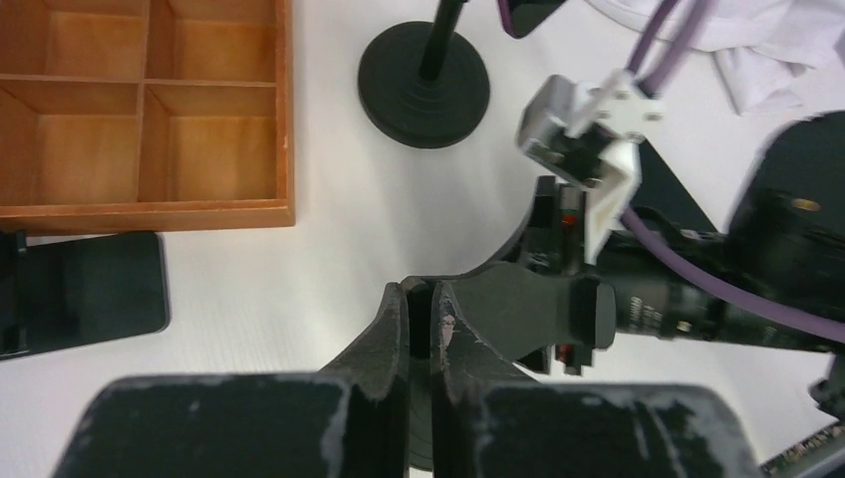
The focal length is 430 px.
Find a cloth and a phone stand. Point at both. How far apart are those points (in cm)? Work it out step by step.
Cloth: pixel (769, 39), depth ≈ 42.4 cm
Phone stand: pixel (423, 82), depth ≈ 34.6 cm
Offset across the image ≈ 35.1 cm
Depth offset = 42.4 − 34.6 = 7.8 cm
Straight-line distance = √(offset across the image² + depth offset²) = √(35.1² + 7.8²) = 36.0 cm
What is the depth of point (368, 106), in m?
0.34
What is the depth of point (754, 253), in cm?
16.3
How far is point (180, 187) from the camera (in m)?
0.31
